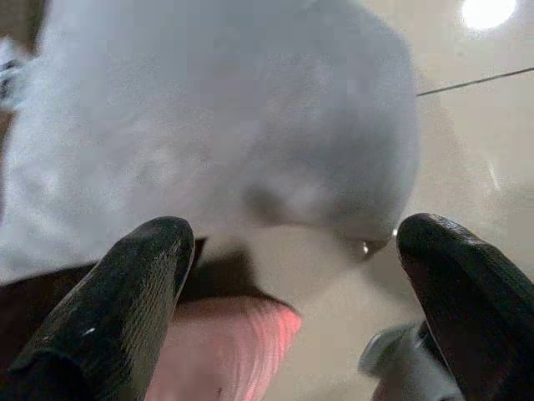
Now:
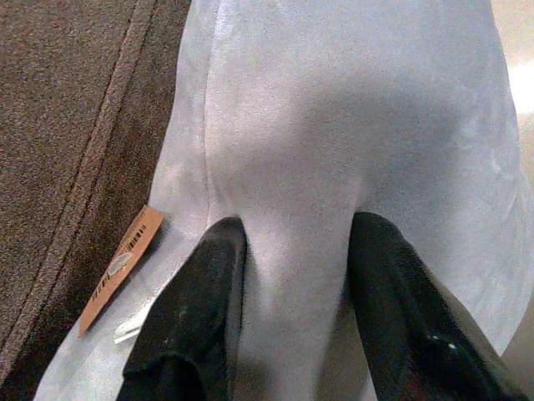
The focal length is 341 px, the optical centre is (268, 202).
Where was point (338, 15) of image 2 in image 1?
out of view
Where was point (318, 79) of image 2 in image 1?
out of view
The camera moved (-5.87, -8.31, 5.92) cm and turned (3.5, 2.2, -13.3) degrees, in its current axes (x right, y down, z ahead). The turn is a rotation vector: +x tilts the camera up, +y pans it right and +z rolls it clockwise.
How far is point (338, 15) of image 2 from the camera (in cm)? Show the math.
Same point in image 1: out of view, so can't triangulate
Estimated depth ≈ 9.2 cm
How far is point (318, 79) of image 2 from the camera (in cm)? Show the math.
Same point in image 1: out of view, so can't triangulate
Estimated depth ≈ 8.8 cm
